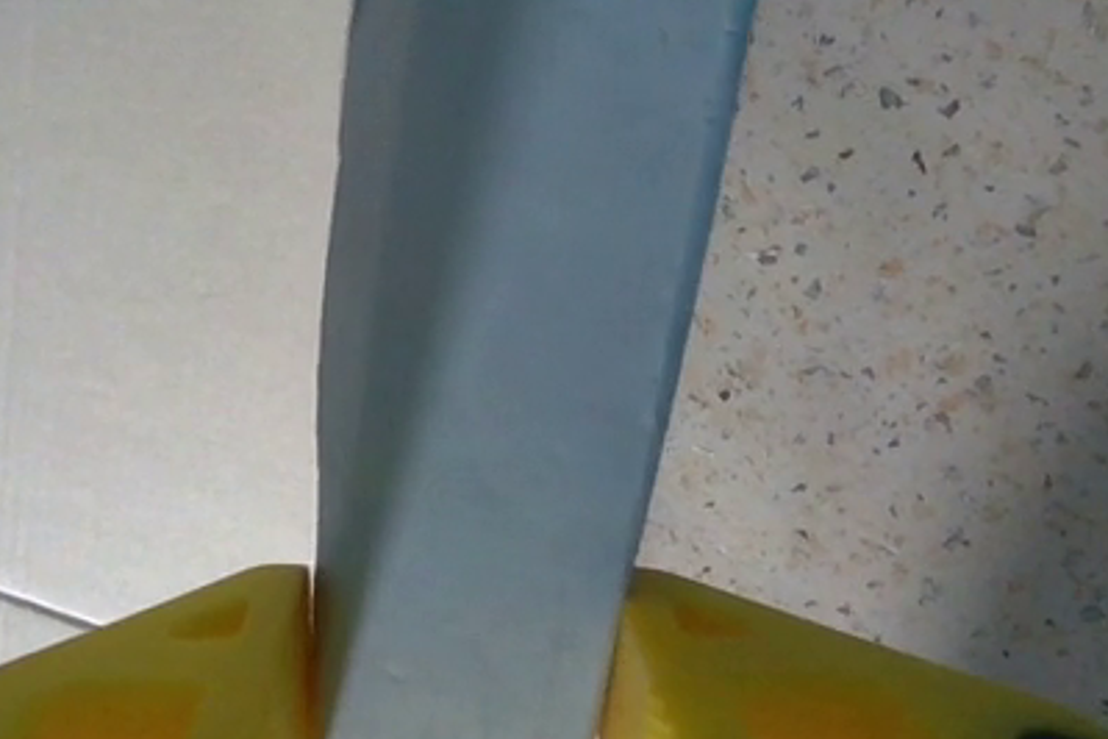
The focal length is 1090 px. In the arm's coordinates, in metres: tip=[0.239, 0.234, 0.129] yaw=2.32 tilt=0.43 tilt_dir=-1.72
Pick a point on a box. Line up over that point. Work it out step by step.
Box: pixel (548, 98)
Where the gripper would land: (456, 623)
Offset right in the picture ≈ 0.010 m
Offset up in the picture ≈ 0.044 m
Picture right, in the arm's axes = (cos(yaw), sin(yaw)) = (cos(2.32), sin(2.32)) = (-0.681, 0.732)
Picture up, in the arm's axes = (-sin(yaw), cos(yaw)) = (-0.732, -0.681)
Move = offset right × picture right + offset up × picture up = 0.010 × (-0.681, 0.732) + 0.044 × (-0.732, -0.681) = (-0.039, -0.023) m
Target = tip + move = (0.239, 0.234) + (-0.039, -0.023) = (0.200, 0.211) m
Distance to move = √((-0.039)² + (-0.023)²) = 0.045 m
Lined up before moving (within 0.02 m)? 0.045 ≥ 0.02, so no
